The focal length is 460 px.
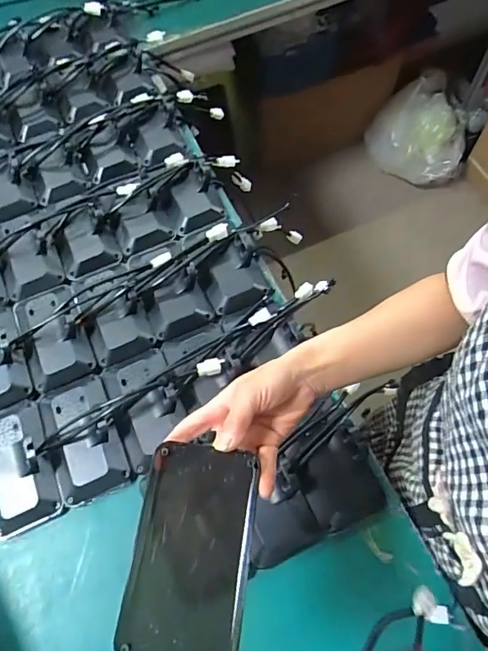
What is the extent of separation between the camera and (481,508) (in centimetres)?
31.7

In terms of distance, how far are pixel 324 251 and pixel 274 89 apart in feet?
1.803

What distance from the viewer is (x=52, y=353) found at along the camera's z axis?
2.168 ft

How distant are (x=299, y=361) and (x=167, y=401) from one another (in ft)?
0.802

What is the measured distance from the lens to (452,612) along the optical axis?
0.526m

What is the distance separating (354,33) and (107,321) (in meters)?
1.235

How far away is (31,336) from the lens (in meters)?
0.674

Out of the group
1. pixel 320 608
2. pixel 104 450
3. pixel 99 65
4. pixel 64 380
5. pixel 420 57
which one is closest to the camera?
pixel 320 608

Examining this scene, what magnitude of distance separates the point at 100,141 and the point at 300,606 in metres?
0.784

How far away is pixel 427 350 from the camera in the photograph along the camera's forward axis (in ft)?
1.425

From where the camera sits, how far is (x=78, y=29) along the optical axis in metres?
0.945

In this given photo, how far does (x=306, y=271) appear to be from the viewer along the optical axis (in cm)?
162.5

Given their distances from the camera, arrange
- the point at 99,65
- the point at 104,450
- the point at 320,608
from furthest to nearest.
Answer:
1. the point at 99,65
2. the point at 104,450
3. the point at 320,608

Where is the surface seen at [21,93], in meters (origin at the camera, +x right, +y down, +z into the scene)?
(-0.418, -0.434, 0.854)

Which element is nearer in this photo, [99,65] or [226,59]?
[99,65]

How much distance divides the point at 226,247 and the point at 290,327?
0.542 feet

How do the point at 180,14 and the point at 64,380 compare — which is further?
the point at 180,14

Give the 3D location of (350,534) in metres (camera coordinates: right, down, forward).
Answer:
(0.133, 0.259, 0.564)

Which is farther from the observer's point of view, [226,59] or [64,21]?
[226,59]

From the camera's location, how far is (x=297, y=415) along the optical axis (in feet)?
1.362

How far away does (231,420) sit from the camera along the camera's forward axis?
1.261 feet

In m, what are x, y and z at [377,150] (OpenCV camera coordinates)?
(0.463, -0.608, 1.582)

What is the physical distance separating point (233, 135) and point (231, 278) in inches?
40.32
